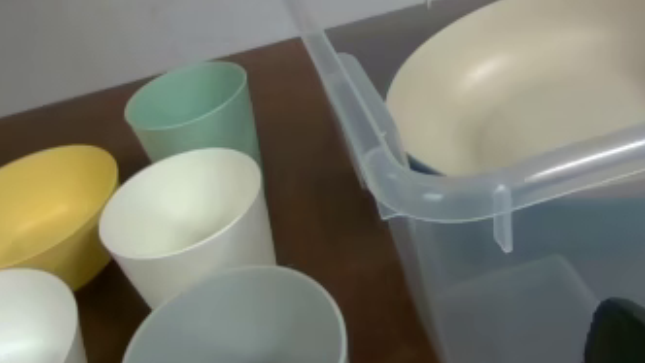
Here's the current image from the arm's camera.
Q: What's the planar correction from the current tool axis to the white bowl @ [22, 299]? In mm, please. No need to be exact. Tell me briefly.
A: Move 141 millimetres left and 158 millimetres down.
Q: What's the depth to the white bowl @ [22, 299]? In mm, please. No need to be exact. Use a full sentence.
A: The distance from the camera to the white bowl @ [22, 299] comes out to 327 millimetres.
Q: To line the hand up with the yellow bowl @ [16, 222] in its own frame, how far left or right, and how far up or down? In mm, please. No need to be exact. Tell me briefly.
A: Go 190 millimetres left and 183 millimetres down.
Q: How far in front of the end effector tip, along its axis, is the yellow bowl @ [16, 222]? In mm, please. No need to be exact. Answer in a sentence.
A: Moving straight along its axis, the tool tip reaches the level of the yellow bowl @ [16, 222] after 282 millimetres.
